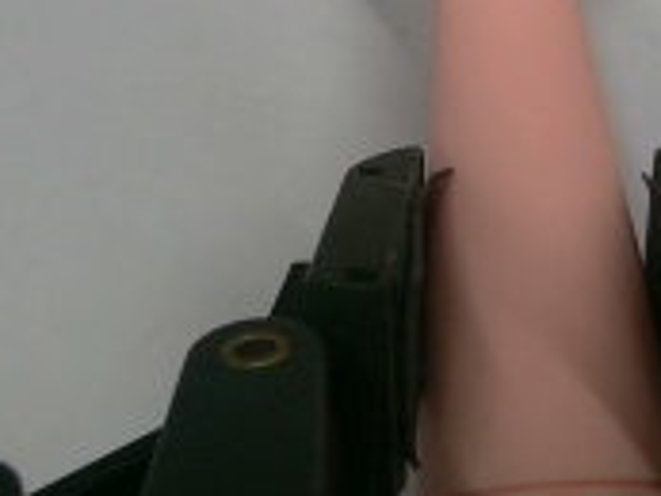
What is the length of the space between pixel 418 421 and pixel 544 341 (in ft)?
0.051

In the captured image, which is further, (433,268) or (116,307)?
(116,307)

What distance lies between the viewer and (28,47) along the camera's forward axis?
145 millimetres

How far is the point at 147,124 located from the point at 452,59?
0.199ft

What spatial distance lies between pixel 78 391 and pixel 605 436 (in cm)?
7.6

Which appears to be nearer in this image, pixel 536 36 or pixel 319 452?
pixel 319 452

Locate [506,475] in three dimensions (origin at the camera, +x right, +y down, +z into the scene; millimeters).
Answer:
(16, 21, 76)

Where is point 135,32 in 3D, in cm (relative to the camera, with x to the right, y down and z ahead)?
(-3.2, -3.6, 14.5)

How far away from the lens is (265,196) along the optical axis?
13.2 cm

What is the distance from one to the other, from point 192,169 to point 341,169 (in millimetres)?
23

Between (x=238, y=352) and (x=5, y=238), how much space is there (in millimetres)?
73

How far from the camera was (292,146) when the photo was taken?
0.443 feet

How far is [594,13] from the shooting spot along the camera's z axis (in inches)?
5.56

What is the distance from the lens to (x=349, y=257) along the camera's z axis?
7.7 centimetres

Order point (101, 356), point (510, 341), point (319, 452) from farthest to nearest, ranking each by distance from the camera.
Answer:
point (101, 356)
point (510, 341)
point (319, 452)

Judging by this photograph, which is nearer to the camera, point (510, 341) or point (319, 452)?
point (319, 452)

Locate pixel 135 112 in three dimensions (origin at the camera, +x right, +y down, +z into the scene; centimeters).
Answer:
(-3.0, -2.2, 13.9)

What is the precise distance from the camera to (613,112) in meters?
0.133

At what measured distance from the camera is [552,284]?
8.2 cm

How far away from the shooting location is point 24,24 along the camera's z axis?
0.480 ft

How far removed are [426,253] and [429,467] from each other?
2.3 centimetres

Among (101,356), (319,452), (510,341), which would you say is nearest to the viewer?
(319,452)

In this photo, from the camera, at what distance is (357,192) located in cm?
8.8
